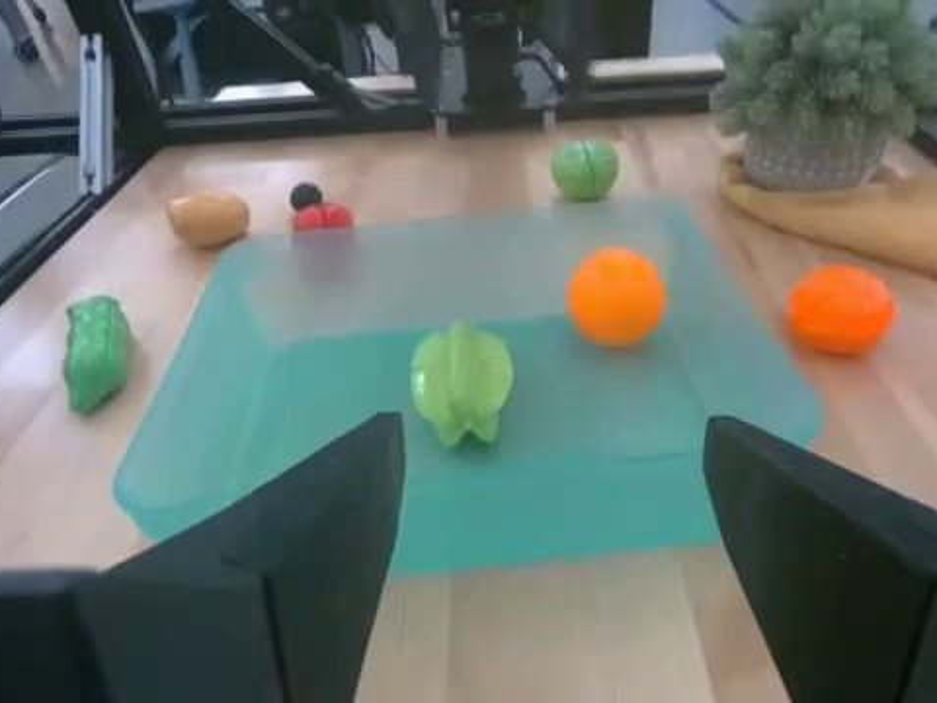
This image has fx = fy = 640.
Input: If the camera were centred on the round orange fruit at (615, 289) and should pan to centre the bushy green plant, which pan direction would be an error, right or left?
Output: left
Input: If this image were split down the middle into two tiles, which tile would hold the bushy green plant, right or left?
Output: right
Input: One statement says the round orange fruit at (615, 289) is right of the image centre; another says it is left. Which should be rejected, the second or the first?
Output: the second
